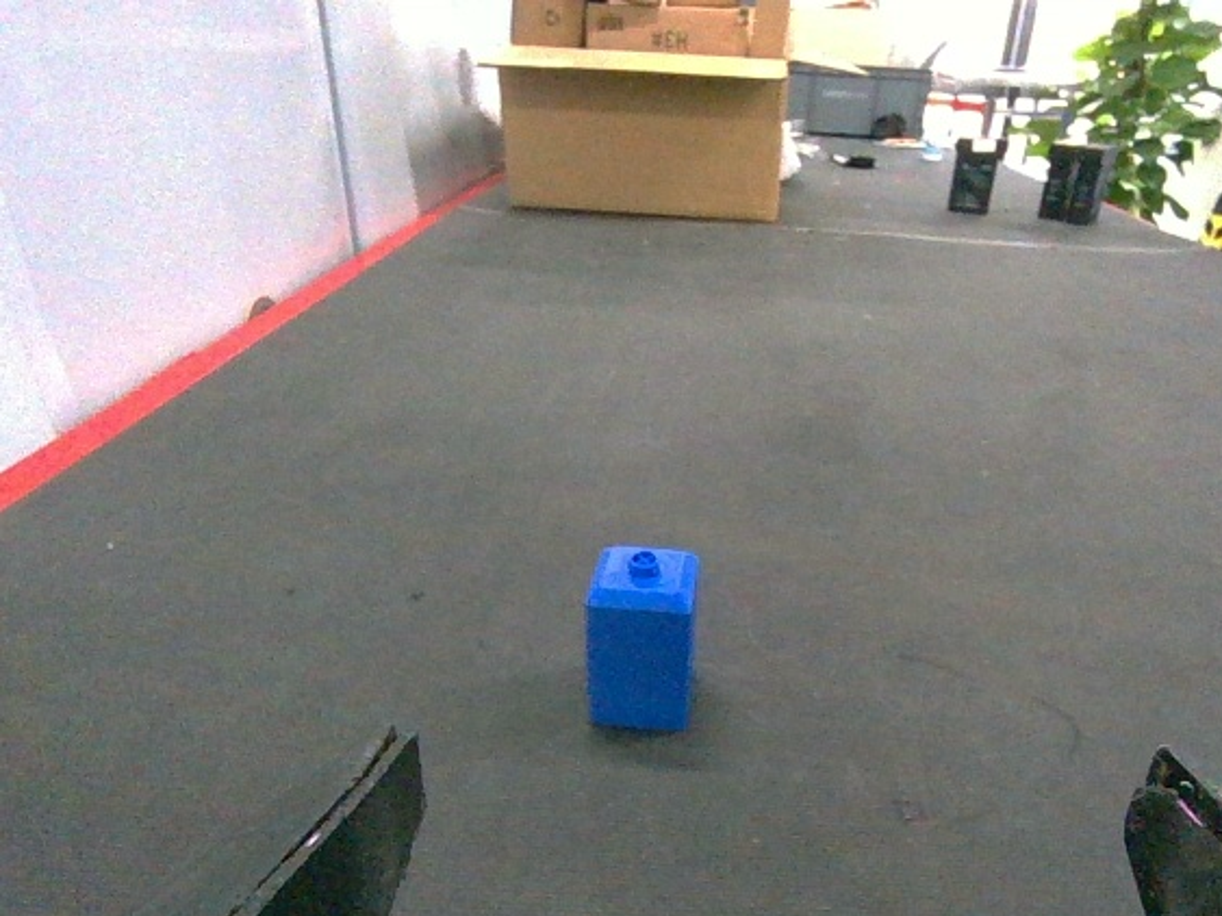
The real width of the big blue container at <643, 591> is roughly 1.8 in.
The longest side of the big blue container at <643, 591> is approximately 3.2 in.
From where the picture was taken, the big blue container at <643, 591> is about 14.4 in away.
